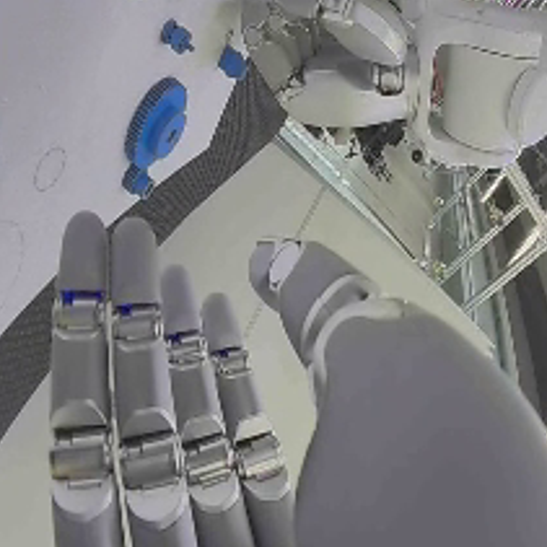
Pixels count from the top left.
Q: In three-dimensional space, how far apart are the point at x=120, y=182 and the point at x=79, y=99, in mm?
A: Just about 108 millimeters.
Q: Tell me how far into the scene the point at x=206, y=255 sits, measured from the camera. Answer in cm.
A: Roughly 134.7 centimeters from the viewpoint.
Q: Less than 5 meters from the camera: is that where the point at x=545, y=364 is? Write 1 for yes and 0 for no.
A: 1
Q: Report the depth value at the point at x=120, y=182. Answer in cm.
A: Roughly 28.6 centimeters.
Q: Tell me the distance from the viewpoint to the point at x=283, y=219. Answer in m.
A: Close to 1.475 meters.
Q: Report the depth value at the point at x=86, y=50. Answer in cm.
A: It's about 16.4 centimeters away.
